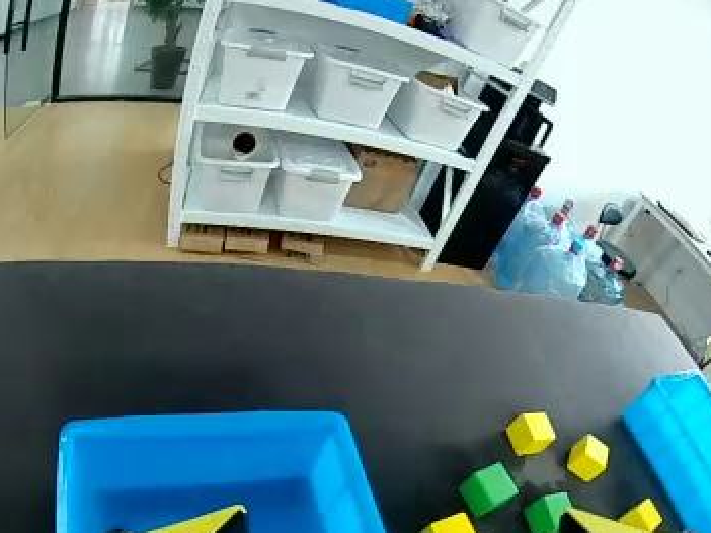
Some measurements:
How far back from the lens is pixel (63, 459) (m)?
0.17 m
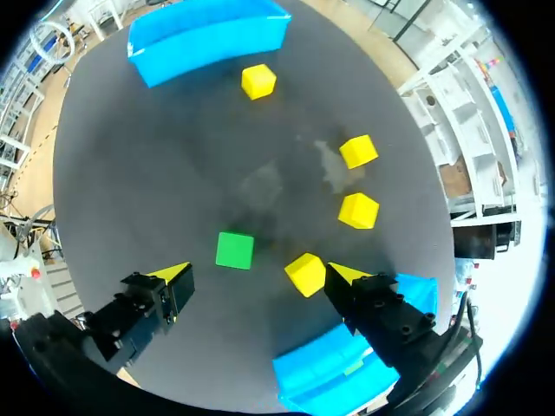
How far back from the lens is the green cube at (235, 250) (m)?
0.15 m
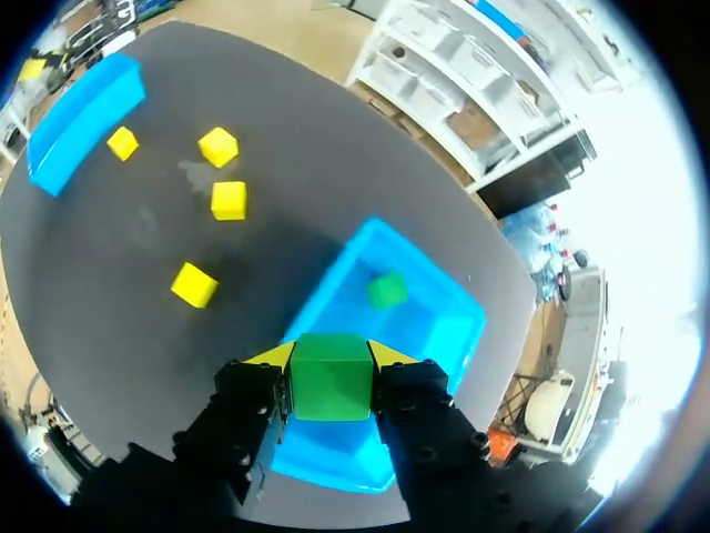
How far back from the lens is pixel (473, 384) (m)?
0.28 m
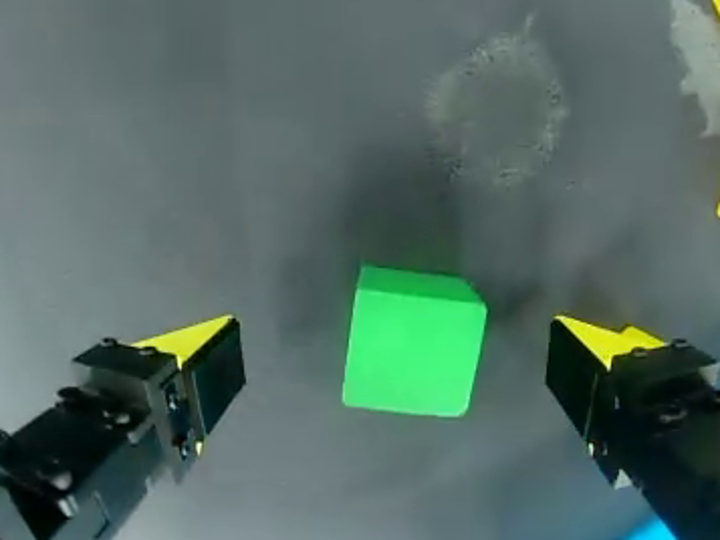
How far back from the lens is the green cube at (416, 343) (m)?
0.09 m
